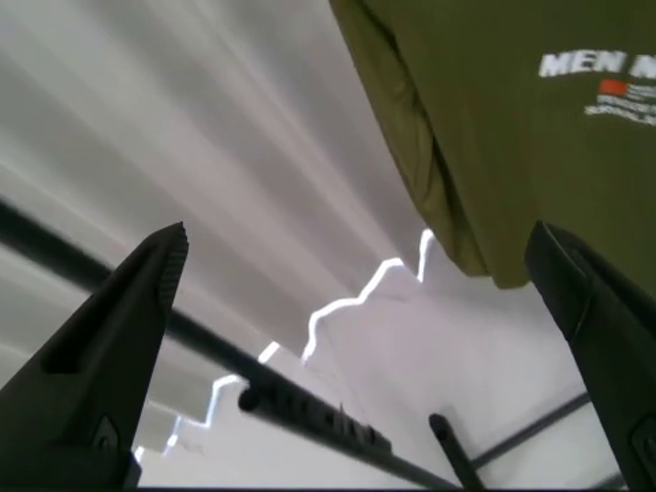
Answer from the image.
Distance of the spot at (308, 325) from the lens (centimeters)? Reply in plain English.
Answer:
The estimated depth of the spot at (308, 325) from the camera is 132.7 cm.
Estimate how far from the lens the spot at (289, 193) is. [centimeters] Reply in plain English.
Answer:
The depth of the spot at (289, 193) is 104.0 cm.
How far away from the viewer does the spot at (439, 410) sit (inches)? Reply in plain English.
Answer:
From the viewpoint of this photo, the spot at (439, 410) is 40.9 in away.
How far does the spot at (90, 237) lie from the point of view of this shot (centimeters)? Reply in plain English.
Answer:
The distance between the lens and the spot at (90, 237) is 91.6 cm.
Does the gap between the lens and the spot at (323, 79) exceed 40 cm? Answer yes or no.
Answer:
Yes
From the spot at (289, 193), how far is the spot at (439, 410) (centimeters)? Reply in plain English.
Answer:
In the real scene, the spot at (289, 193) and the spot at (439, 410) are separated by 62.2 cm, point to point.
